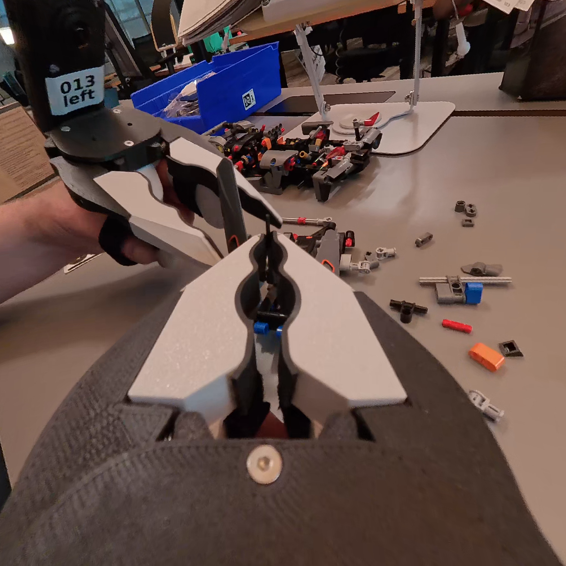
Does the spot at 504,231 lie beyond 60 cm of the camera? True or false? False
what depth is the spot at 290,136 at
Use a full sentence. The spot at 290,136 appears at a camera distance of 47.0 cm.
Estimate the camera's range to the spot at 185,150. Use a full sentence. In this image, the depth of the spot at 185,150 is roughly 20.2 cm.
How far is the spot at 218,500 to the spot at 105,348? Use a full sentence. A string stretched from the spot at 218,500 to the spot at 105,348 would measure 24.7 cm.
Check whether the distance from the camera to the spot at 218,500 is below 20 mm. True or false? False
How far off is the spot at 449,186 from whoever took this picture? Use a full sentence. The depth of the spot at 449,186 is 29.6 cm.
